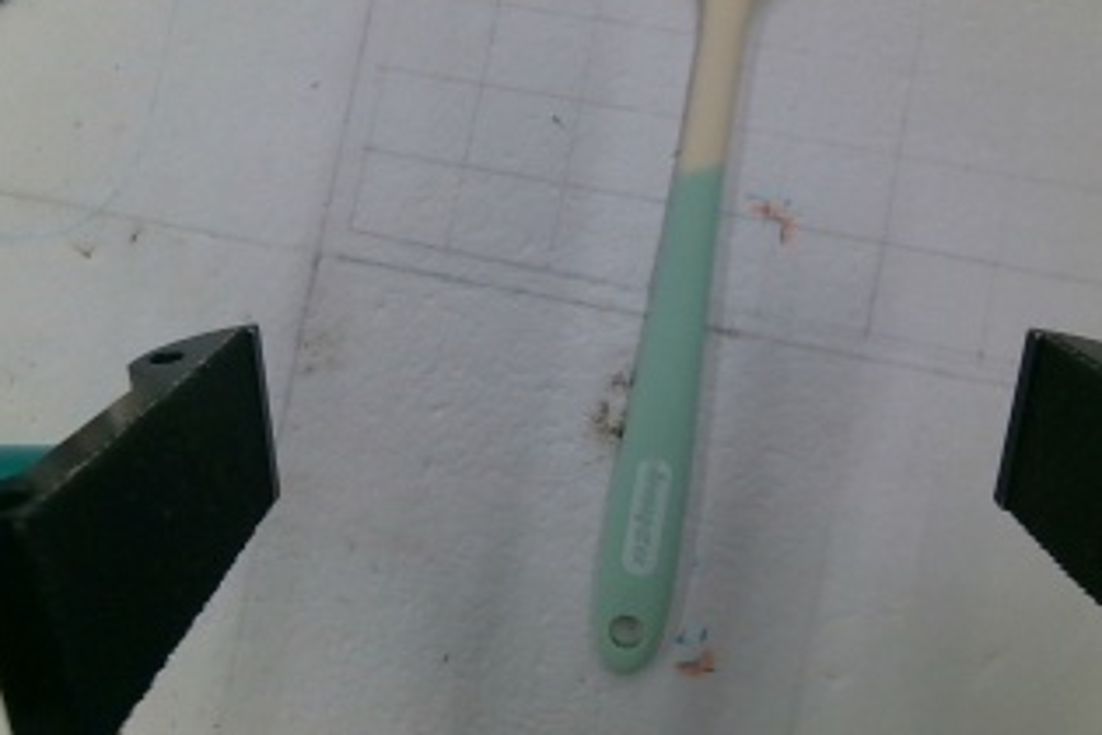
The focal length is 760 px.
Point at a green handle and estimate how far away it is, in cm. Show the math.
Position in the image: (655, 460)
Edge pixels: (621, 671), (696, 169)
Span in pixels = √((696 - 621)² + (671 - 169)²) = 508 px
Real span ≈ 11.1 cm
Distance from the camera = focal length × real span / span in pixels = 760 × 11.1 / 508 = 16.6 cm
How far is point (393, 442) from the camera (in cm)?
17.4
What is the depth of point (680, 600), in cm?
16.5
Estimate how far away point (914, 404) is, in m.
0.162
